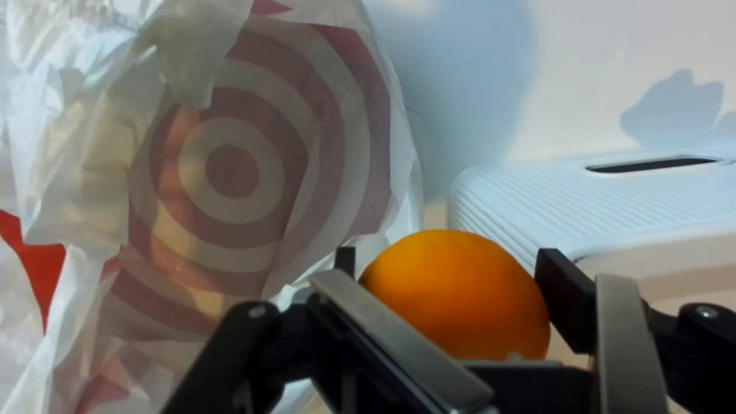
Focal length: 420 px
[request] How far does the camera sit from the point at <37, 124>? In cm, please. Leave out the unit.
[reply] 21.2
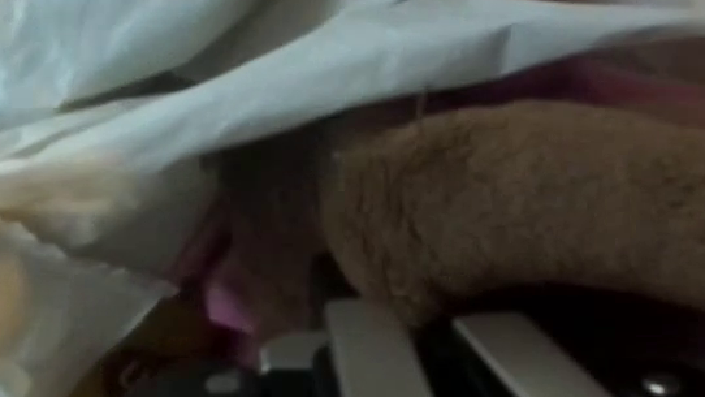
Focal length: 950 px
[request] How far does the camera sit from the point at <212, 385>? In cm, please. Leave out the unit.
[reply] 11.4
